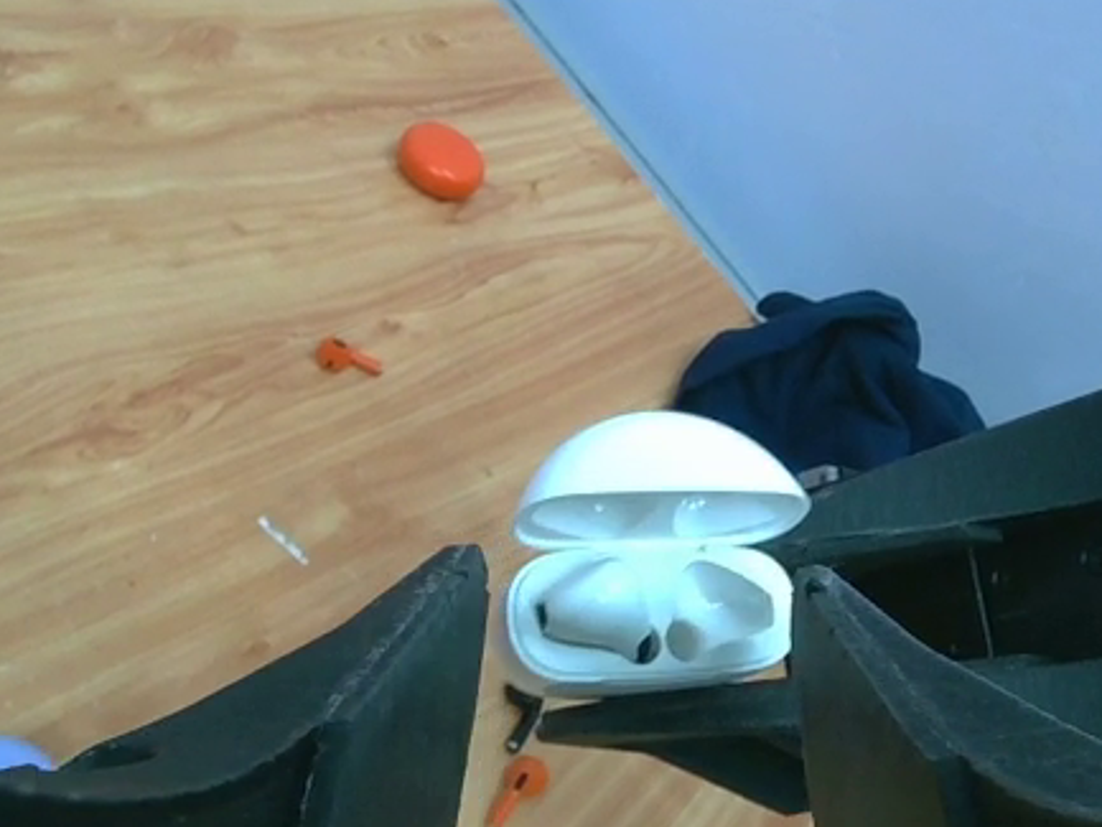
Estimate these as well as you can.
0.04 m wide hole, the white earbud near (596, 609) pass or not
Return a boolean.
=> true
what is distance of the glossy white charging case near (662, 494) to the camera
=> 14.5 cm
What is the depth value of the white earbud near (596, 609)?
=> 14.8 cm
